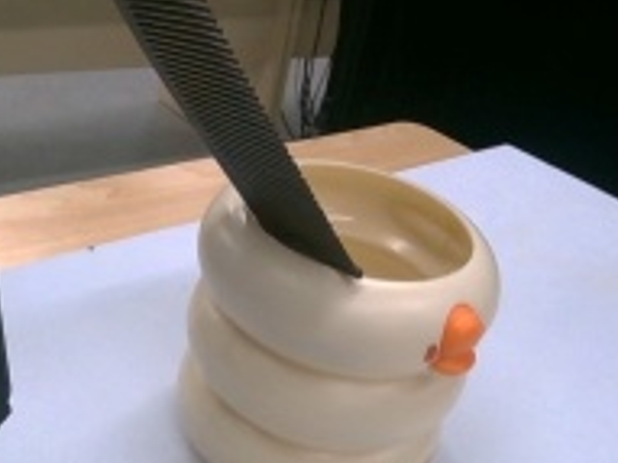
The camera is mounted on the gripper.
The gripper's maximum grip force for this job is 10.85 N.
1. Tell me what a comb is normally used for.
Grooming or untangling hair
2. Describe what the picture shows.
A black comb leans on the rim of a cream, ring-shaped layered container with an orange beak-like piece, set on a pale surface with a wooden surface behind it.
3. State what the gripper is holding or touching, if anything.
No gripper contact with any object can be clearly seen in this view.
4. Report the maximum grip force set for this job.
10.85 N
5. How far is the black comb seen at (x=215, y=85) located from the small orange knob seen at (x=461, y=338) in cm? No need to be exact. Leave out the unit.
10
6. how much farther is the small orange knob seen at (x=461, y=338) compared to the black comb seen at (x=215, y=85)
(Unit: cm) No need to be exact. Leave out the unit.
3
